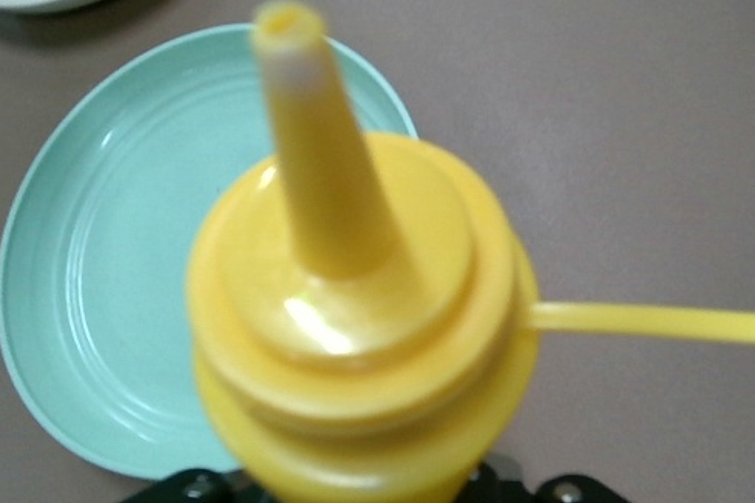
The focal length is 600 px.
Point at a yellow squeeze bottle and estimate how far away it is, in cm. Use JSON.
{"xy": [365, 290], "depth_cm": 7.2}
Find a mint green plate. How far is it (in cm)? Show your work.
Pixel: (118, 193)
Opposite edges: (104, 466), (152, 51)
Span in pixels = √((152 - 104)² + (466 - 51)²) = 418 px
Actual span ≈ 18.6 cm
Depth = focal length · actual span / span in pixels = 600 · 18.6 / 418 = 26.7 cm
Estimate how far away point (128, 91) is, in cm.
29.1
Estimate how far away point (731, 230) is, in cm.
23.5
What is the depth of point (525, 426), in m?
0.23
